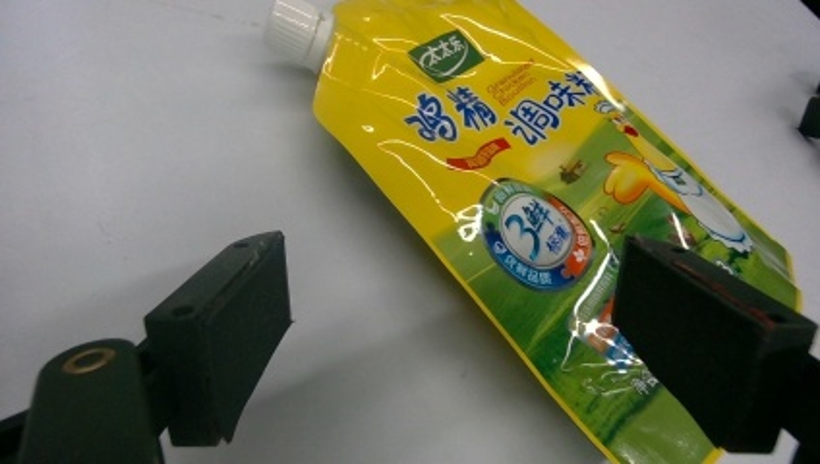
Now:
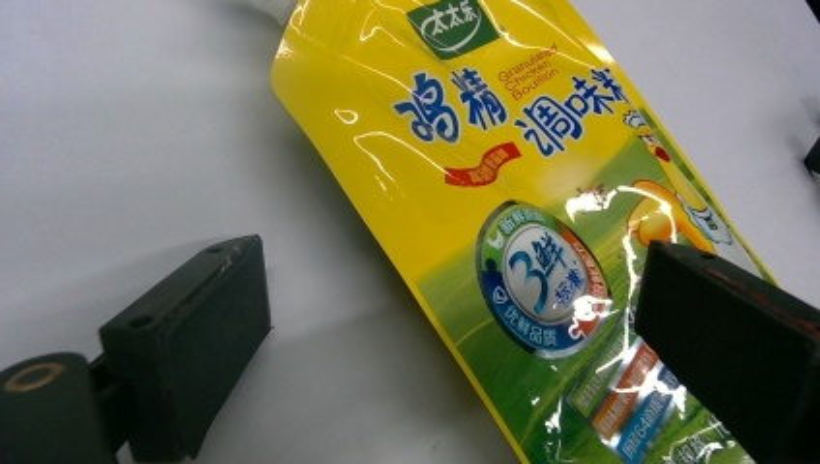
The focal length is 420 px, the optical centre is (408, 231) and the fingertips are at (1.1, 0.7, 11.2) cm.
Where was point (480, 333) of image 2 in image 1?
[486, 275]
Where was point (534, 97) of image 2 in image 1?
[518, 101]
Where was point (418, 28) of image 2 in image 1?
[418, 61]
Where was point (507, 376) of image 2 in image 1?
[511, 305]
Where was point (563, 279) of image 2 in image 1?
[551, 233]
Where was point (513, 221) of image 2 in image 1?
[505, 193]
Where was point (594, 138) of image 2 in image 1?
[570, 125]
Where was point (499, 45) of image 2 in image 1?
[485, 66]
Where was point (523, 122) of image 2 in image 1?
[510, 122]
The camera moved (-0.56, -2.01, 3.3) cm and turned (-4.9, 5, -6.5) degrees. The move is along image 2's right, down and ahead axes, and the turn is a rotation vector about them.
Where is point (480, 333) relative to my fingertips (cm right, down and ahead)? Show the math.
In image 1: (486, 275)
Lens distortion: small
With the camera's turn undone = (486, 275) rotated by (4.9, -5, 6.5) degrees = (445, 245)
Shift in y = 245 - 333 = -88 px
Pixels from centre = 245 - 231 = 14 px
Depth = (focal length * move down - pixels from centre * move ahead) / shift = (420 * (-2.01) - 14 * 3.3) / (-88) = (-844.2 - 46.2) / (-88) = -890.4 / (-88) = 10.1 cm
Right of the camera = (x - centre x) * depth / focal length = (480 - 408) * 10.1 / 420 = 1.7 cm
Down from the camera = (y - centre y) * depth / focal length = (333 - 231) * 10.1 / 420 = 2.5 cm
Offset = (right, down, depth) - fingertips = (1.7, 2.5, 10.1) - (1.1, 0.7, 11.2) = (0.6, 1.8, -1.1) cm
Between the fingers? maybe
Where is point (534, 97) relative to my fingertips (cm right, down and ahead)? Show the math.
In image 1: (518, 101)
Lens distortion: small
With the camera's turn undone = (518, 101) rotated by (4.9, -5, 6.5) degrees = (498, 75)
Shift in x = 498 - 534 = -36 px
Pixels from centre = 498 - 408 = 90 px
Depth = (focal length * move right - pixels from centre * move ahead) / shift = (420 * (-0.56) - 90 * 3.3) / (-36) = (-235.2 - 297) / (-36) = -532.2 / (-36) = 14.8 cm
Right of the camera = (x - centre x) * depth / focal length = (534 - 408) * 14.8 / 420 = 4.4 cm
Down from the camera = (y - centre y) * depth / focal length = (97 - 231) * 14.8 / 420 = -4.7 cm
Offset = (right, down, depth) - fingertips = (4.4, -4.7, 14.8) - (1.1, 0.7, 11.2) = (3.3, -5.4, 3.6) cm
Between the fingers? no
